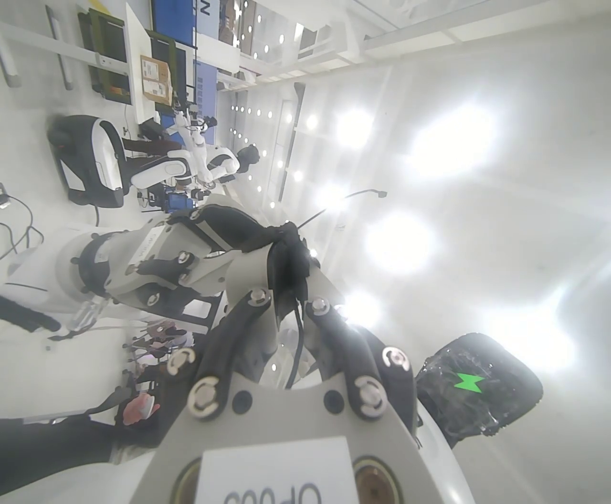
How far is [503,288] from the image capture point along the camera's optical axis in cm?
396.9

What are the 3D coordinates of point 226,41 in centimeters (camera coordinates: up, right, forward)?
(681.5, -221.3, 693.9)

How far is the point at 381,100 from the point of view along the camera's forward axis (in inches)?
242.09

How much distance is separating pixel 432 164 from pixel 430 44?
3297 mm

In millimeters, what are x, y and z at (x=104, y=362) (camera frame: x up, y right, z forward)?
(-1292, -2183, 2458)

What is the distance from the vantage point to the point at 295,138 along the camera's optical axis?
790.6 centimetres

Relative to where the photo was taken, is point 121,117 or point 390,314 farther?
point 390,314

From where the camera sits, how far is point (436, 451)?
30.5 cm

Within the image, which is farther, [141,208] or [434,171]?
[434,171]

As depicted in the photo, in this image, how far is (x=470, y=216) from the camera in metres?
4.430

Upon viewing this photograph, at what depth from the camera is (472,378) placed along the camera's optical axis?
435 mm

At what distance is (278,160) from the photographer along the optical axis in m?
8.177

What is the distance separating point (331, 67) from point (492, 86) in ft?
15.830

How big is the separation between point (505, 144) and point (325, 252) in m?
4.592

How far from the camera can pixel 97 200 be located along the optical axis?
1.781m

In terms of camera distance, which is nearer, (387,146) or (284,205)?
(387,146)

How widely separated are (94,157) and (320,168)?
6376 millimetres
